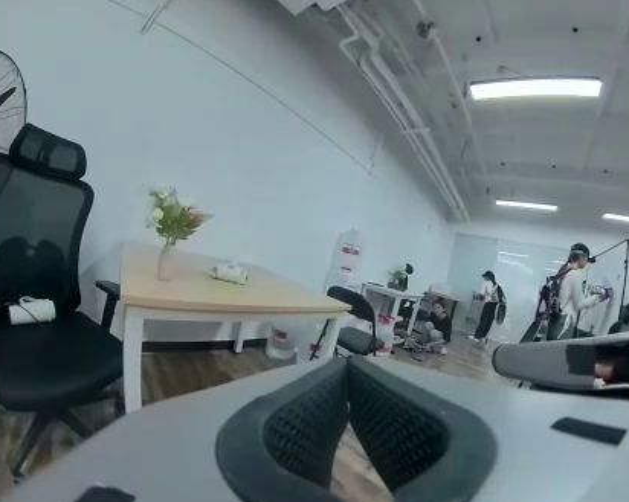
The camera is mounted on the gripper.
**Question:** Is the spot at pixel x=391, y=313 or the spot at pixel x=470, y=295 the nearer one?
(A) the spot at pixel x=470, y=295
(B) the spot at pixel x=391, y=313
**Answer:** B

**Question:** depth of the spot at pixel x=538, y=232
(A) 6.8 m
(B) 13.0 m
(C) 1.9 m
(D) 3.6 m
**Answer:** D

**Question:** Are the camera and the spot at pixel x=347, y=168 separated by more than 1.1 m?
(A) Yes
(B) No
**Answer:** A

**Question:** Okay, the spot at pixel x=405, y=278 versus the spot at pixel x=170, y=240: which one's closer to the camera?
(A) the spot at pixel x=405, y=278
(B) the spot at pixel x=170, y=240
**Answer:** B

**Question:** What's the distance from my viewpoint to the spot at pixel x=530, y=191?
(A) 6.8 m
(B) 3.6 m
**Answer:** B

